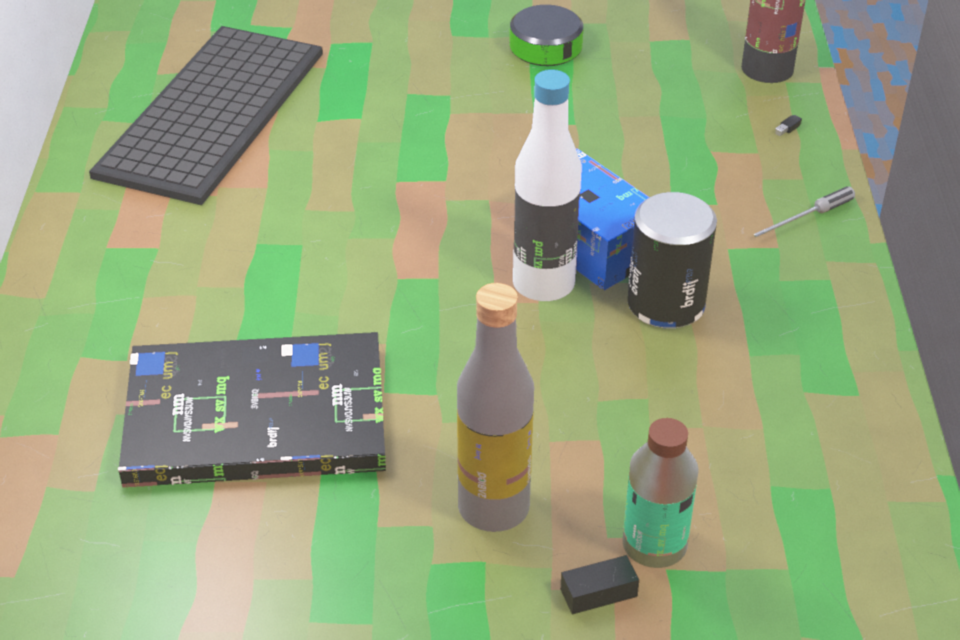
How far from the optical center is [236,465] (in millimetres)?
1304

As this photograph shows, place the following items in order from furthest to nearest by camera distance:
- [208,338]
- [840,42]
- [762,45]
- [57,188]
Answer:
[840,42]
[762,45]
[57,188]
[208,338]

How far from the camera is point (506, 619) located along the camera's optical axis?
1.211 metres

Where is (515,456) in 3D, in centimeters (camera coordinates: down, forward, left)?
(10.7, 122.1, -2.8)

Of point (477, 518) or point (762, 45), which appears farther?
point (762, 45)

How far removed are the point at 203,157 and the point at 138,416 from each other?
38.4cm

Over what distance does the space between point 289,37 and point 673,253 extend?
651 mm

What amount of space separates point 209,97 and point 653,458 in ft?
2.495

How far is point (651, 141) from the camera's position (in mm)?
1678

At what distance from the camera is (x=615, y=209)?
149.0cm

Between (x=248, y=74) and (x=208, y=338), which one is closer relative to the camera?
(x=208, y=338)

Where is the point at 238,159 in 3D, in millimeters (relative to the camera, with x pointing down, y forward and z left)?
(-170, 1647, 256)

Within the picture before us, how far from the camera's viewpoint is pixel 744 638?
119.8 centimetres

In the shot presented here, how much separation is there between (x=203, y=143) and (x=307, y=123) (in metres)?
0.121

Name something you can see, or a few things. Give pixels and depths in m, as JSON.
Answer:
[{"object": "bottle", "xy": [495, 419], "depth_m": 1.187}, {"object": "block", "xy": [599, 584], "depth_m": 1.209}]

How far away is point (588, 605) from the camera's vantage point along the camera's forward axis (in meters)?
1.213

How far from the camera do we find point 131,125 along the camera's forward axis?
1673mm

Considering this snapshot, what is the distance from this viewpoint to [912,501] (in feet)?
4.271
